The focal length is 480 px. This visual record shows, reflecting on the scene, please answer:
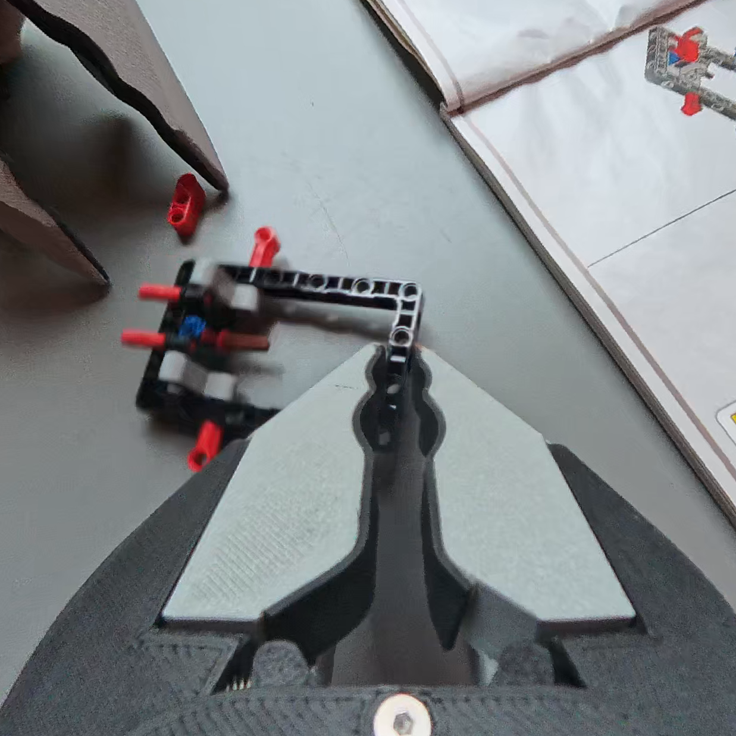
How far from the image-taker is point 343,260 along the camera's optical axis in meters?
0.184

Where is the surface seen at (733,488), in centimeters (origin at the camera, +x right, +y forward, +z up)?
(10.9, 13.3, -3.6)

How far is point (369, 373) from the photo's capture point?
119 mm

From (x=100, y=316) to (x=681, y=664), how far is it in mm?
199

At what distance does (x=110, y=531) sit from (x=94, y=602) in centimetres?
10.3

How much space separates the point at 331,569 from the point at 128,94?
18.3 centimetres

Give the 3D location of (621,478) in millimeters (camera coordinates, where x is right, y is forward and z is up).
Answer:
(80, 143, -35)

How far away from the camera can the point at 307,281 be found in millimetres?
166

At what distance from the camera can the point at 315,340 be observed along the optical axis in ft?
0.568

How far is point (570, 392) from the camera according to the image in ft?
0.509

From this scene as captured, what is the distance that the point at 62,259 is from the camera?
0.178 meters

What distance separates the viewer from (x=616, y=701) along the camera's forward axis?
0.168ft

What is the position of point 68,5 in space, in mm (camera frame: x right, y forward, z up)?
(-91, 164, 112)

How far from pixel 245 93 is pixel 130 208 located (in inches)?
2.79

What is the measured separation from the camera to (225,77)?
0.224 m

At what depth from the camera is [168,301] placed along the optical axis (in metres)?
0.168

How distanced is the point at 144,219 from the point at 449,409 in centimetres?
15.8
